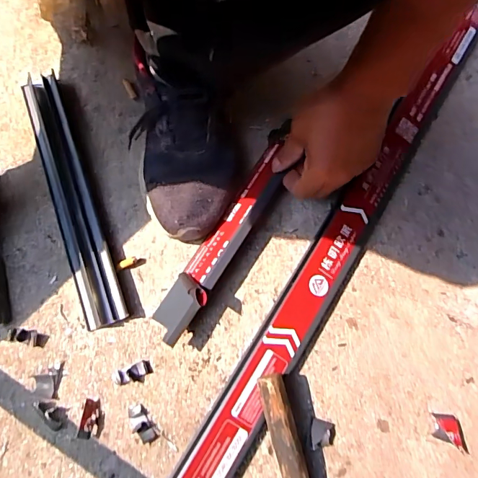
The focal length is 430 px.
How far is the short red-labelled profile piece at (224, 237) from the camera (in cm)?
46.6
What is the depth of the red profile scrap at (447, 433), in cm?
43.1
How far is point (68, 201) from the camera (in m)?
0.490
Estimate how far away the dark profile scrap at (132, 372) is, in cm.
44.1
